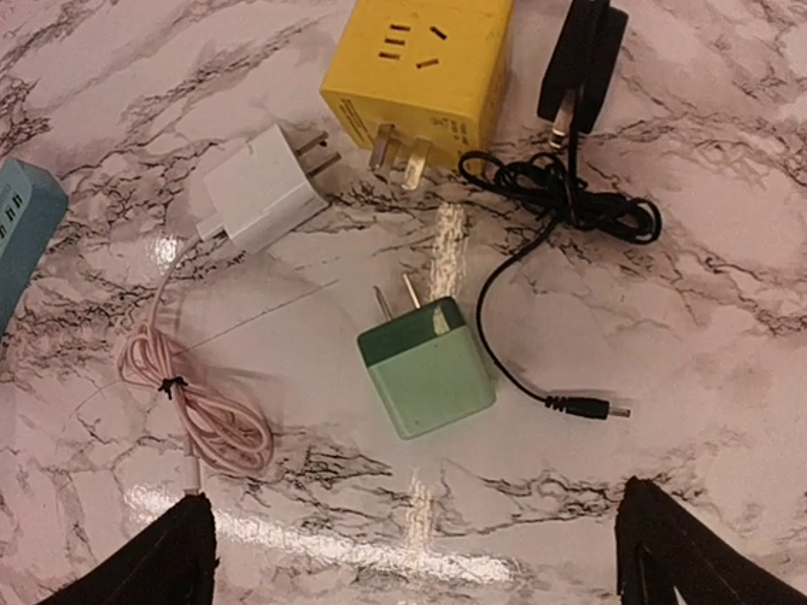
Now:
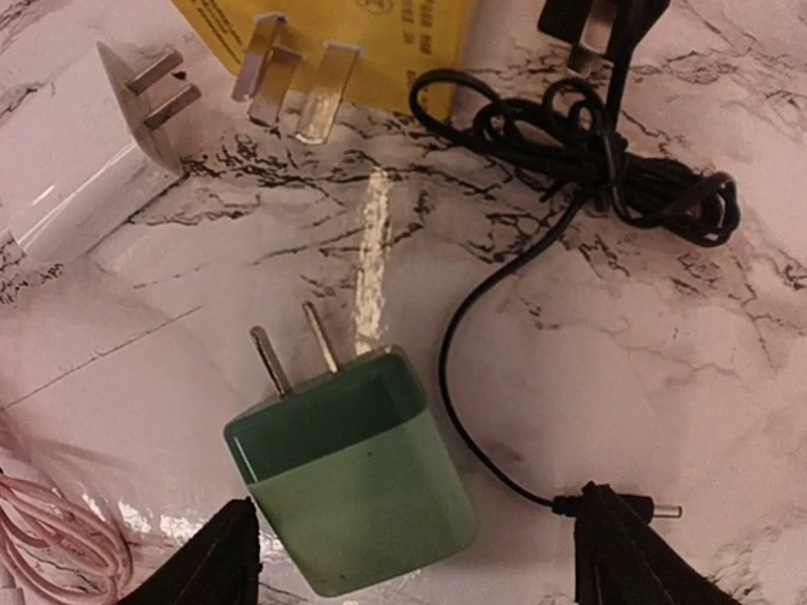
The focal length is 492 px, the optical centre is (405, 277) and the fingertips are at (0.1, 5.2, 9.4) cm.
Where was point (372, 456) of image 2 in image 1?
[437, 347]
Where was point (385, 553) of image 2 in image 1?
[441, 407]
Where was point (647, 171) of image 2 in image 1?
[594, 200]
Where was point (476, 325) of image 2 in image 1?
[498, 290]
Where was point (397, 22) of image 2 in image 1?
[450, 131]
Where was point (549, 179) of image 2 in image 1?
[540, 207]
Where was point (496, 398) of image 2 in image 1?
[509, 333]
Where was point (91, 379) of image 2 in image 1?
[261, 326]
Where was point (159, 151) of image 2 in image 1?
[317, 189]
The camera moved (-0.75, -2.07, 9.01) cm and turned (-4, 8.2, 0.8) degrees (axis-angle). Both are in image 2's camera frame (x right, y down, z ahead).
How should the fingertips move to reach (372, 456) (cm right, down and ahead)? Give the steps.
Match in image 1: (437, 347)
Lens distortion: small
With the camera's turn undone = (437, 347) rotated by (4, -8.2, -0.8) degrees = (367, 312)
Disparity in y = 312 - 456 = -144 px
Pixels from centre = 312 - 277 = 35 px
Depth = (focal length * move down - pixels from centre * move ahead) / disparity = (492 * (-2.07) - 35 * 9.01) / (-144) = (-1018.44 - 315.35) / (-144) = -1333.79 / (-144) = 9.3 cm
Right of the camera = (x - centre x) * depth / focal length = (372 - 405) * 9.3 / 492 = -0.6 cm
Down from the camera = (y - centre y) * depth / focal length = (456 - 277) * 9.3 / 492 = 3.4 cm
Offset = (right, down, depth) - fingertips = (-0.6, 3.4, 9.3) - (0.1, 5.2, 9.4) = (-0.7, -1.8, -0.1) cm
Between the fingers? maybe
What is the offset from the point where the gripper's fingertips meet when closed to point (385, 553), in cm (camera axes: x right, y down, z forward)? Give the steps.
Match in image 1: (441, 407)
Lens distortion: too large to triangulate
Depth: about 8.9 cm
Right of the camera: about -0.4 cm
Down from the camera: about 5.6 cm
Offset = (right, down, depth) - fingertips = (-0.4, 5.6, 8.9) - (0.1, 5.2, 9.4) = (-0.5, 0.4, -0.5) cm
Between the fingers? yes
